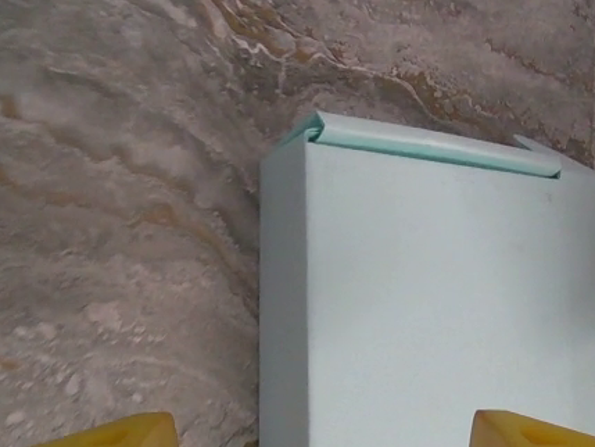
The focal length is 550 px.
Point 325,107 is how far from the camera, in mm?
202 mm, roughly.
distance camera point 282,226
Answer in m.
The camera is 0.163 m from point 282,226.
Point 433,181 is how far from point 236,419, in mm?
Somewhere around 97 mm.
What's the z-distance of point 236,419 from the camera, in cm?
The depth is 17.2 cm.
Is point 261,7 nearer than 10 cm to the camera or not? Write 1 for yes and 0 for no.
0
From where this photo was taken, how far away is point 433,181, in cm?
Maybe 16.7 cm.
